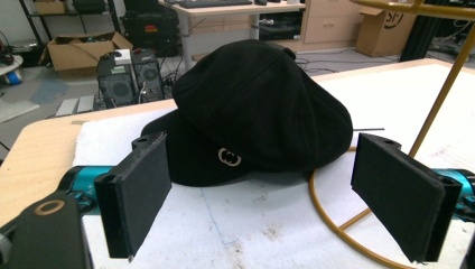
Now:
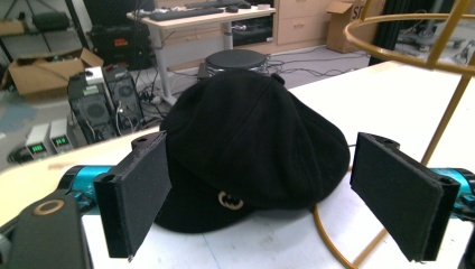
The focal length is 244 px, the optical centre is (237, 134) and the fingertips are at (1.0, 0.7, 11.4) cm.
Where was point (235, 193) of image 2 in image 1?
[234, 148]
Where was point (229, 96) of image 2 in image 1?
[238, 60]
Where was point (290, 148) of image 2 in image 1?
[291, 113]
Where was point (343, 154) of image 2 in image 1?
[345, 129]
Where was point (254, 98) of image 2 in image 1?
[263, 65]
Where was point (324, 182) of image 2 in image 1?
[321, 150]
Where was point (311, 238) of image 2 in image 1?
[303, 202]
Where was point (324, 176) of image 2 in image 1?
[322, 145]
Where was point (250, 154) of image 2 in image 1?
[251, 112]
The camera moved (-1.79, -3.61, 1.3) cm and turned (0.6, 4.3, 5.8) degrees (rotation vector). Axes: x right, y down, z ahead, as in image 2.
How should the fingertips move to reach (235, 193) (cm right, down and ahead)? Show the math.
In image 1: (234, 148)
Lens distortion: small
With the camera's turn undone = (234, 148) rotated by (-0.6, -4.3, -5.8) degrees = (217, 152)
Disparity in y = 152 - 193 = -41 px
Pixels from centre = 152 - 134 = 18 px
Depth = (focal length * move down - pixels from centre * move ahead) / disparity = (244 * (-3.61) - 18 * 1.3) / (-41) = (-880.84 - 23.4) / (-41) = -904.24 / (-41) = 22.1 cm
Right of the camera = (x - centre x) * depth / focal length = (235 - 237) * 22.1 / 244 = -0.2 cm
Down from the camera = (y - centre y) * depth / focal length = (193 - 134) * 22.1 / 244 = 5.3 cm
From the fingertips = (right, down, depth) - fingertips = (-0.2, 5.3, 22.1) - (1.0, 0.7, 11.4) = (-1.2, 4.6, 10.7) cm
Between the fingers? no
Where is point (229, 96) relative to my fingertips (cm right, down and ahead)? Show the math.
In image 1: (238, 60)
Lens distortion: small
With the camera's turn undone = (238, 60) rotated by (-0.6, -4.3, -5.8) degrees = (212, 64)
Disparity in y = 64 - 96 = -32 px
Pixels from centre = 64 - 134 = -70 px
Depth = (focal length * move down - pixels from centre * move ahead) / disparity = (244 * (-3.61) - (-70) * 1.3) / (-32) = (-880.84 - (-91)) / (-32) = -789.84 / (-32) = 24.7 cm
Right of the camera = (x - centre x) * depth / focal length = (229 - 237) * 24.7 / 244 = -0.8 cm
Down from the camera = (y - centre y) * depth / focal length = (96 - 134) * 24.7 / 244 = -3.8 cm
From the fingertips = (right, down, depth) - fingertips = (-0.8, -3.8, 24.7) - (1.0, 0.7, 11.4) = (-1.8, -4.5, 13.3) cm
Between the fingers? no
